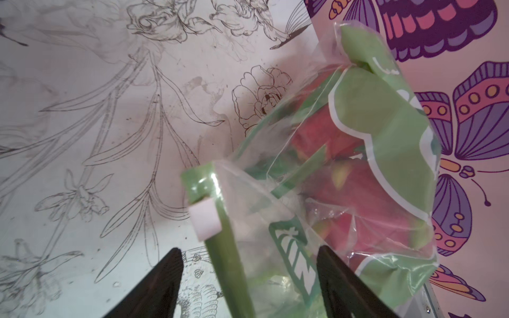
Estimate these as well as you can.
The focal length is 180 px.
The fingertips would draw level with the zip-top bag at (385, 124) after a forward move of seven centimetres.
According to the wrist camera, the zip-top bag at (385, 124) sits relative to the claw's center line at five centimetres up.
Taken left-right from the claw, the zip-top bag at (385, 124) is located ten centimetres to the right.
